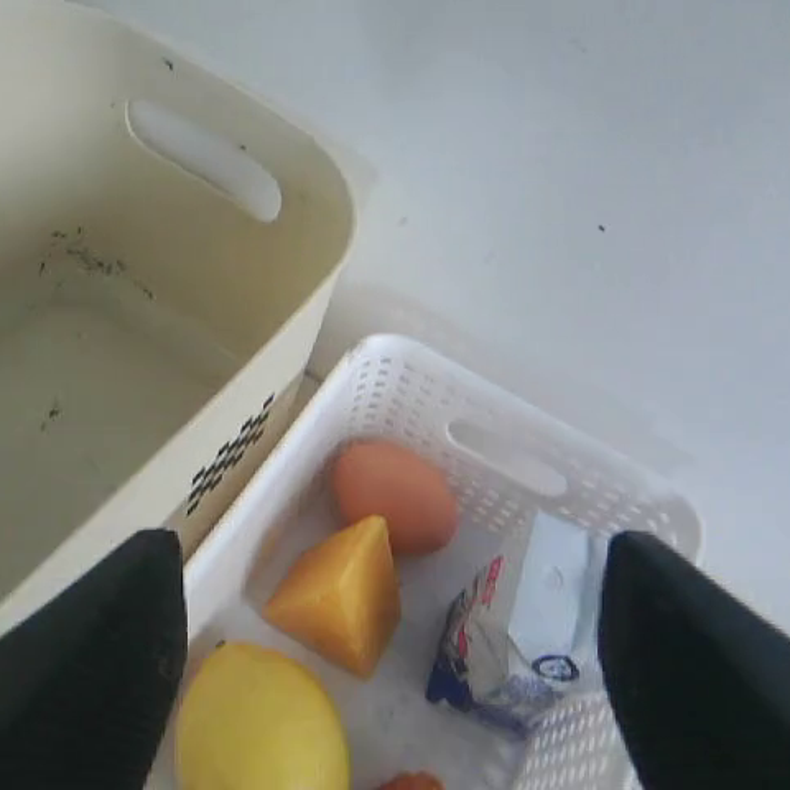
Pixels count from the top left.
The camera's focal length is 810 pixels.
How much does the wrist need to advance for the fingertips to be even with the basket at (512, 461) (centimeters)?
Estimated 19.6 centimeters.
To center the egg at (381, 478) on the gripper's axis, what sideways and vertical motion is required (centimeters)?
Aligning the claw with the egg at (381, 478) in the end effector's frame takes 0.3 centimeters to the left and 8.8 centimeters down.
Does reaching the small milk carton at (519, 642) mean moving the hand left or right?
Looks like right.
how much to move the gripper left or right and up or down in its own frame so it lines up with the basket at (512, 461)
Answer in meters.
You'd move 0.051 meters to the right and 0.081 meters down.
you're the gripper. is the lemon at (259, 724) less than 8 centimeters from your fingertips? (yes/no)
No.
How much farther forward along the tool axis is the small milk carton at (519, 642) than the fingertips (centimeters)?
9.6 centimeters forward.
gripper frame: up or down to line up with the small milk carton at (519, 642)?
The gripper should go down.
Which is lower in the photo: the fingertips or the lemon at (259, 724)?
In the photo, the lemon at (259, 724) appears lower than the fingertips.
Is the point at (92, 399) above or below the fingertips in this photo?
In the photo, the point at (92, 399) is above the fingertips.
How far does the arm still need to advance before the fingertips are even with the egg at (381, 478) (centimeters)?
That'd be 19.5 centimeters.
